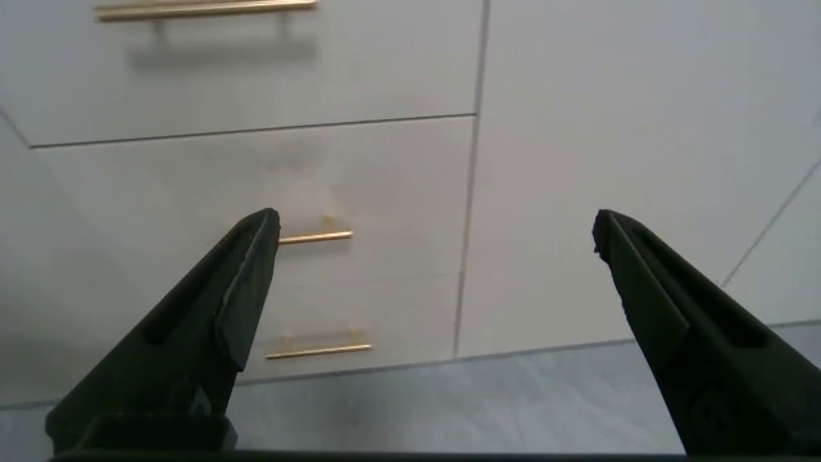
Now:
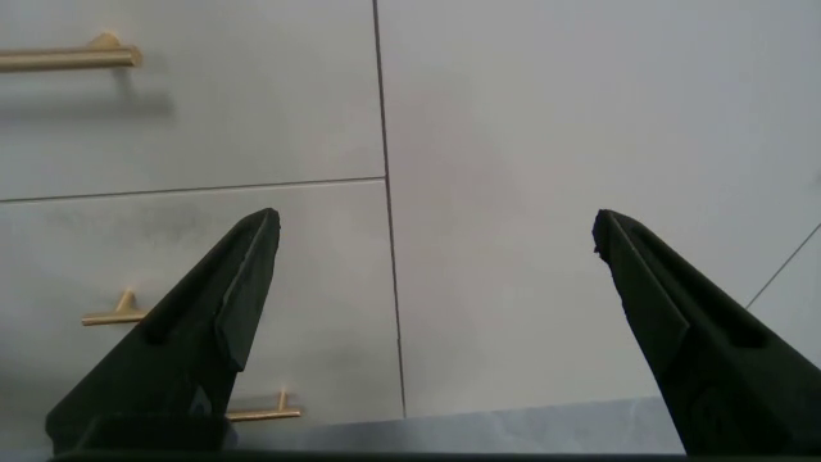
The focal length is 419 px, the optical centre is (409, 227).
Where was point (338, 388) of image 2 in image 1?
[398, 324]
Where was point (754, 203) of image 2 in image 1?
[763, 133]
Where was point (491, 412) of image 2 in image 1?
[528, 350]
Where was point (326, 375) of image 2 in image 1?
[391, 309]
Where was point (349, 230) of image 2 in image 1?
[442, 157]
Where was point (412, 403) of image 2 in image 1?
[459, 342]
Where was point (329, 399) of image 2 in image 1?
[388, 337]
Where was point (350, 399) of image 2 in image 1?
[407, 337]
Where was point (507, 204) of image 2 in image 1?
[570, 133]
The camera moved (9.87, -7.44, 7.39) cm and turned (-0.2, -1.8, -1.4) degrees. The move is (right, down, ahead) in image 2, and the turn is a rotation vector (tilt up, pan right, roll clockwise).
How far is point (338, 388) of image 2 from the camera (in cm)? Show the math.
In image 1: (398, 324)
Lens distortion: small
Without the rotation = (398, 324) rotated by (0.2, 1.8, 1.4) degrees = (409, 322)
Shift in x = 409 - 338 = 71 px
Pixels from centre = 409 - 409 = 0 px
Depth = (focal length × move right - pixels from centre × move ahead) / shift = (419 × 9.87 - 0 × 7.39) / 71 = (4135.53 - 0) / 71 = 4135.53 / 71 = 58.2 cm
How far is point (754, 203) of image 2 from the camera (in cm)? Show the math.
In image 1: (763, 133)
Lens distortion: small
Without the rotation = (763, 133) rotated by (0.2, 1.8, 1.4) degrees = (789, 138)
Shift in y = 138 - 203 = -65 px
Pixels from centre = 138 - 227 = -89 px
Depth = (focal length × move down - pixels from centre × move ahead) / shift = (419 × (-7.44) - (-89) × 7.39) / (-65) = (-3117.36 - (-657.71)) / (-65) = -2459.65 / (-65) = 37.8 cm
